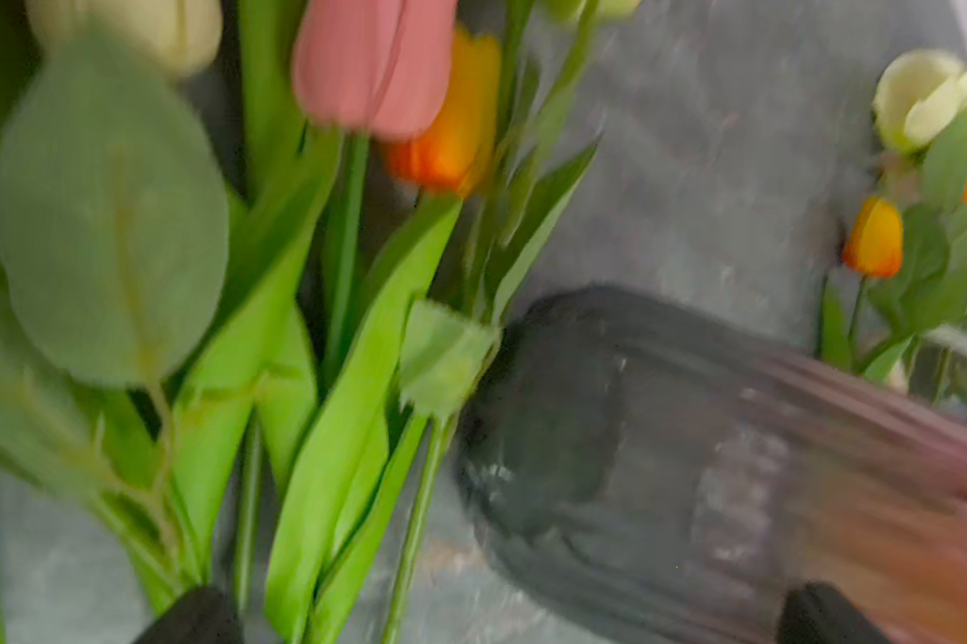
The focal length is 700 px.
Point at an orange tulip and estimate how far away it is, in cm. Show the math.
Location: (444, 159)
Edge pixels: (421, 186), (501, 52)
Size in pixels = sqrt((501 - 421)^2 + (186 - 52)^2) = 156 px
Physical size: about 4.3 cm
Distance = focal length * physical size / size in pixels = 700 * 4.3 / 156 = 19.3 cm
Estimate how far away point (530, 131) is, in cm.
19.1
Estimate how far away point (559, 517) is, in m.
0.203
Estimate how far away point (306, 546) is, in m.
0.176
